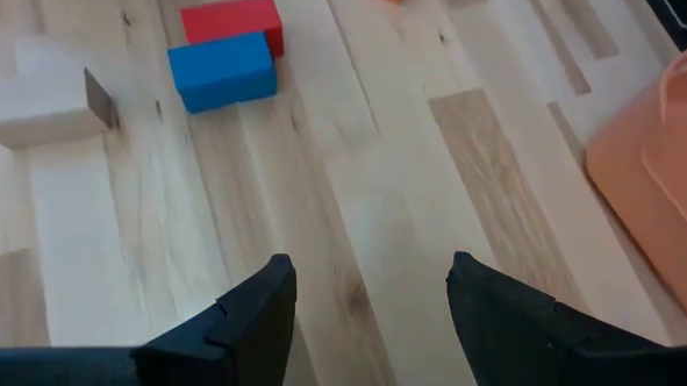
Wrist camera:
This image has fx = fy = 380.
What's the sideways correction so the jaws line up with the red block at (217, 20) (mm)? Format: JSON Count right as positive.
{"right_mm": -86}
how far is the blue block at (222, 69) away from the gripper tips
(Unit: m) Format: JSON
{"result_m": 0.177}
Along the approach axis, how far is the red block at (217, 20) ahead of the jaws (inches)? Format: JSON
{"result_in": 6.6}
